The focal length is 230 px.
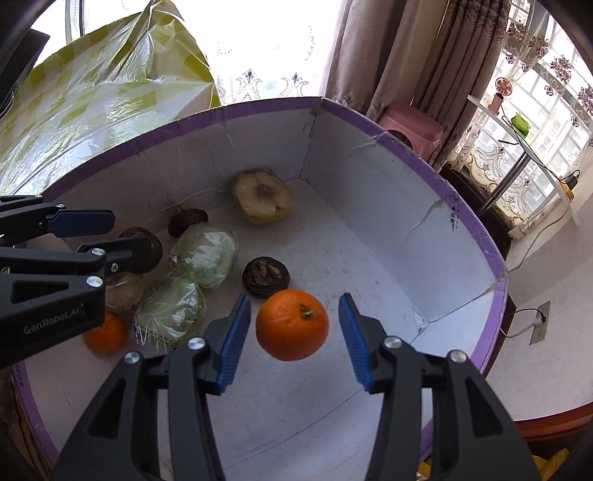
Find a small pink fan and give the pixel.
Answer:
(502, 88)

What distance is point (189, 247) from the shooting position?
182mm

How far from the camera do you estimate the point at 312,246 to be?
0.24m

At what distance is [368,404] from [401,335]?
7.6cm

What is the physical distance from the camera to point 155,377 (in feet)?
0.20

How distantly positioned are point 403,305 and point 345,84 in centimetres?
91.4

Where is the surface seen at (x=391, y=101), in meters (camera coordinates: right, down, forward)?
(0.435, -0.646, 0.822)

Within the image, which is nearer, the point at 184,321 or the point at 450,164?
the point at 184,321

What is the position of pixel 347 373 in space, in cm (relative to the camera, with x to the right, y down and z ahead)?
(4.5, 11.3, 17.3)

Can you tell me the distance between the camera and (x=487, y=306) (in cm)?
11.3

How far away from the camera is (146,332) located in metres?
0.14

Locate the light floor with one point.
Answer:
(548,355)

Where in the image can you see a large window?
[267, 48]

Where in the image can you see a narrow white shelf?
(519, 140)

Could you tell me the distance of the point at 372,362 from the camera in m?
0.07

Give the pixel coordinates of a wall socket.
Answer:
(540, 322)

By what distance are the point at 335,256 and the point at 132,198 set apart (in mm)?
208

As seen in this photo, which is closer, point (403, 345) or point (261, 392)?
point (403, 345)

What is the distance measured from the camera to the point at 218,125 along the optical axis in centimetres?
17.0

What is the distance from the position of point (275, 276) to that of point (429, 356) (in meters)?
0.14

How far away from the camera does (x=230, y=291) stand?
19.8 cm
